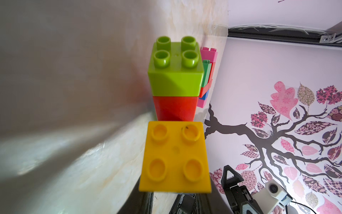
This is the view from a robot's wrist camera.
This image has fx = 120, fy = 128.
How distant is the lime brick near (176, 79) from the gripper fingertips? 2.7 inches
